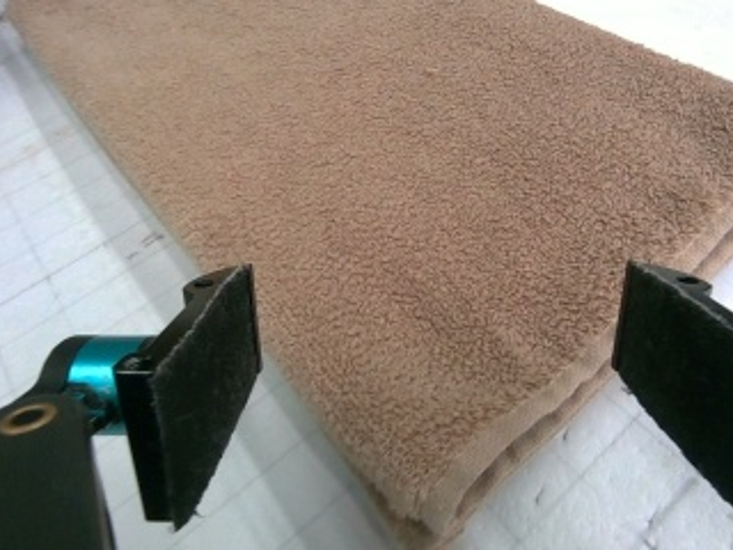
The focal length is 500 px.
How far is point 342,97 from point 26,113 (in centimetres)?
17.4

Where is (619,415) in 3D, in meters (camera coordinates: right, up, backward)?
(0.072, -0.040, -0.139)

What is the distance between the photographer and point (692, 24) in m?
0.237

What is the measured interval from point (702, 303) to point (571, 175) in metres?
0.098

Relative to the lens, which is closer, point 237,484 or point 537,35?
point 237,484

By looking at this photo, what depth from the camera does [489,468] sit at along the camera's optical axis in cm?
12.2

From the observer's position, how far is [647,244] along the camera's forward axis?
14.4cm

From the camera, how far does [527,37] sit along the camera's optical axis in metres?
0.209

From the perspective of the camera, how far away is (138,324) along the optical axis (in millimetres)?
177

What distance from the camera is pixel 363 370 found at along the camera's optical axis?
5.34 inches

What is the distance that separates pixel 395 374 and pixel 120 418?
2.94 inches

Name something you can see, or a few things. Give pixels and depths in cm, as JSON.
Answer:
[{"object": "towel", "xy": [415, 207], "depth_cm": 16.5}]

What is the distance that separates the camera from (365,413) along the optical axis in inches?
5.07

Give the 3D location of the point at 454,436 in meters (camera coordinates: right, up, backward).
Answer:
(0.022, -0.040, -0.122)

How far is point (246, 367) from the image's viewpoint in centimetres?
9.3

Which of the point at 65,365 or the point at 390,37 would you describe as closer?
the point at 65,365

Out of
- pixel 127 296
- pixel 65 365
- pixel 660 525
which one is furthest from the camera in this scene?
pixel 127 296

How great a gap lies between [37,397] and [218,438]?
2.7 cm
